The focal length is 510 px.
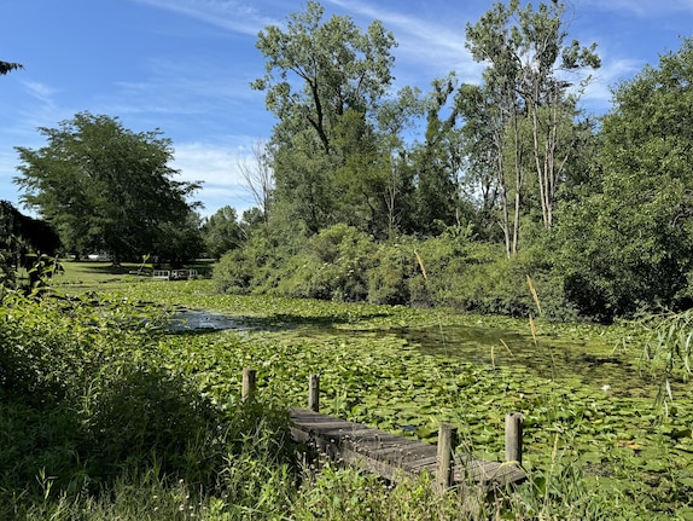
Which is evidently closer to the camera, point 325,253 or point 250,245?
point 325,253

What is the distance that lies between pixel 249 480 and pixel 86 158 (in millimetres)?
46287

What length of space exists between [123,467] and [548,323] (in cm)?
1363

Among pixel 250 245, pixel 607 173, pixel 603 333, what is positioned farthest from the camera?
pixel 250 245

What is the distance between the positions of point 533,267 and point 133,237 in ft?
116

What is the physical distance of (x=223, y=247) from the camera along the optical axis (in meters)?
50.1

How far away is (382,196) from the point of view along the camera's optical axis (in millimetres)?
31910

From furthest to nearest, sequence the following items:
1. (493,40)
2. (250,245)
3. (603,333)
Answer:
(250,245), (493,40), (603,333)

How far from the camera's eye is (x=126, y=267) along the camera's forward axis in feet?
136

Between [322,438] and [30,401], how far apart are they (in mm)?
2455

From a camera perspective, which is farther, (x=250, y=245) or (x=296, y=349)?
(x=250, y=245)

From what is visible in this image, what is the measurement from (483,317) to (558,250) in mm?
3146

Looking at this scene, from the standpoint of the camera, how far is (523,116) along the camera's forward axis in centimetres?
3178

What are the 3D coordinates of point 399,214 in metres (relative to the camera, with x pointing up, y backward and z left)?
(2.94, -32.25, -3.36)

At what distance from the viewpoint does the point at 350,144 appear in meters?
32.4

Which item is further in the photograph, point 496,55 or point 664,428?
point 496,55

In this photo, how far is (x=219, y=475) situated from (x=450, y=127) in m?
34.8

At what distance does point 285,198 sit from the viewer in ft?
105

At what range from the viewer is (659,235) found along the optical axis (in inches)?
523

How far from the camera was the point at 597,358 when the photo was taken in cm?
959

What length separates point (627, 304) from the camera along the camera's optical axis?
48.8 ft

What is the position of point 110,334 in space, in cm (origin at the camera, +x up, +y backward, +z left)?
(-69, -484, 222)

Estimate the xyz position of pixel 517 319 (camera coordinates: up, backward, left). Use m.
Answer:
(-1.84, -15.75, -5.34)
